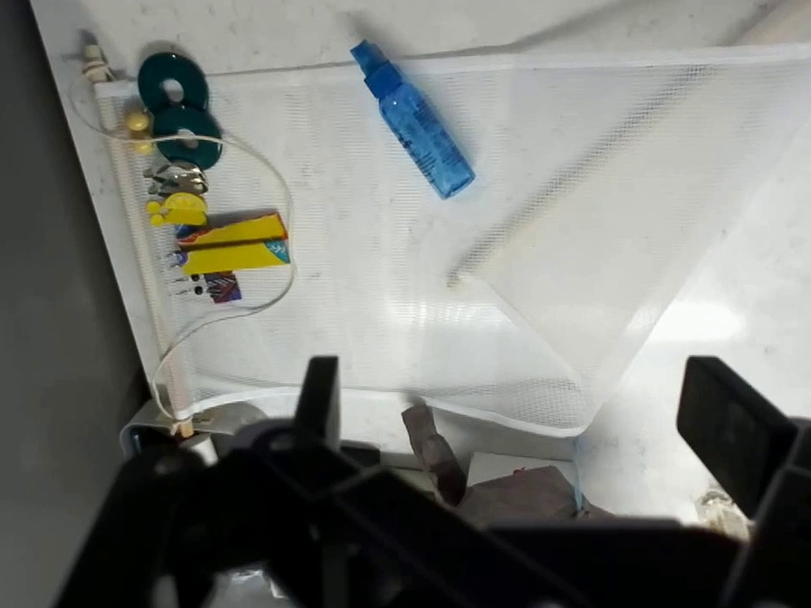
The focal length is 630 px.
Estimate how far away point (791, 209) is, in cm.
44.5
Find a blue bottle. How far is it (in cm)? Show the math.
Location: (423, 132)
Edge pixels: (359, 42), (461, 189)
Size in the image = √((461 − 359)² + (189 − 42)²) = 179 px
Real size ≈ 12.5 cm
Distance = focal length × real size ÷ size in the image = 630 × 12.5 ÷ 179 = 44.0 cm
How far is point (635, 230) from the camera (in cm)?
47.5
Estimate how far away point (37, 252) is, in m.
0.54
